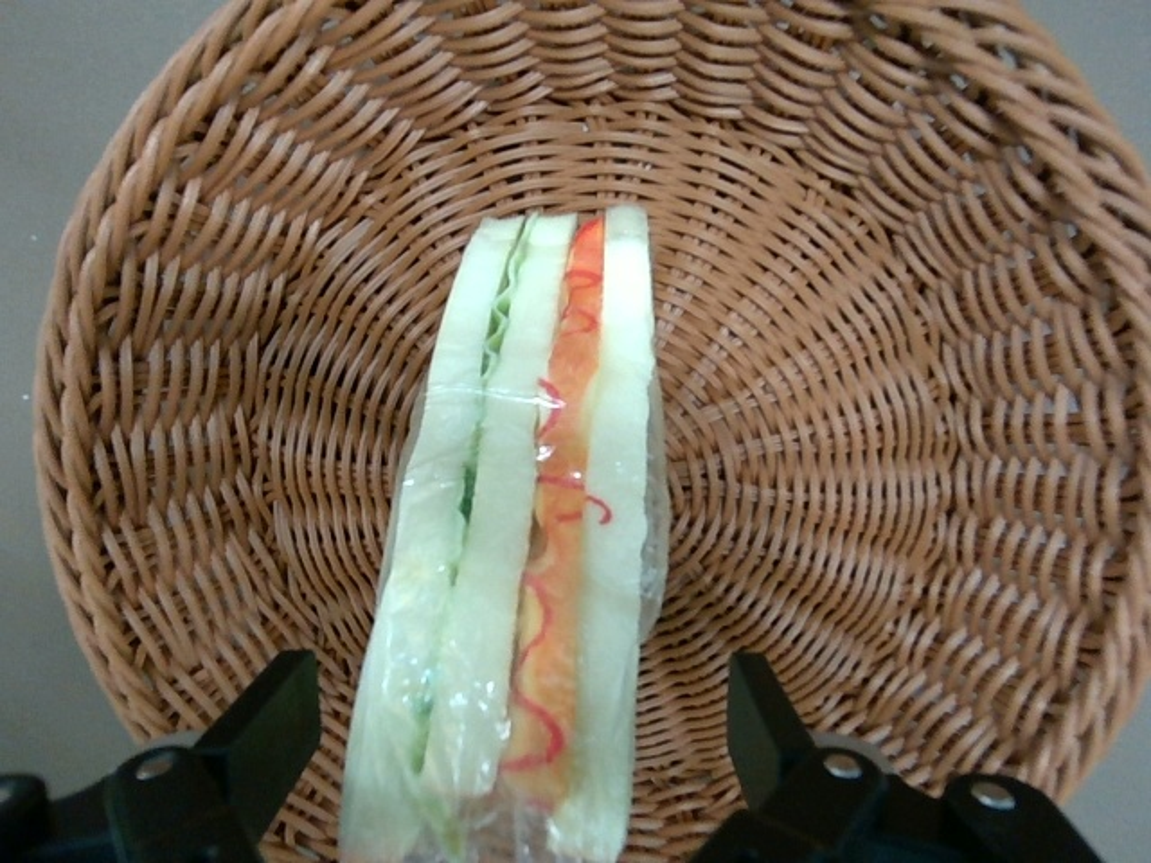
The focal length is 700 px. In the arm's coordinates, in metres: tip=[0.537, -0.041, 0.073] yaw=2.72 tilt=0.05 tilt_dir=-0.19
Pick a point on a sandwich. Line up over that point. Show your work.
Sandwich: at (522, 574)
Spot straight below the gripper: (528, 664)
Gap right in the picture ≈ 0.003 m
Gap up in the picture ≈ 0.034 m
Picture right, in the arm's axes = (cos(yaw), sin(yaw)) = (cos(2.72), sin(2.72)) = (-0.912, 0.409)
Picture up, in the arm's axes = (-sin(yaw), cos(yaw)) = (-0.409, -0.912)
Move = gap right × picture right + gap up × picture up = 0.003 × (-0.912, 0.409) + 0.034 × (-0.409, -0.912) = (-0.017, -0.030) m
New position = tip + move = (0.537, -0.041) + (-0.017, -0.030) = (0.520, -0.071) m
Distance to move = √((-0.017)² + (-0.030)²) = 0.034 m
Already lined up (within 0.02 m)? 0.034 ≥ 0.02, so no
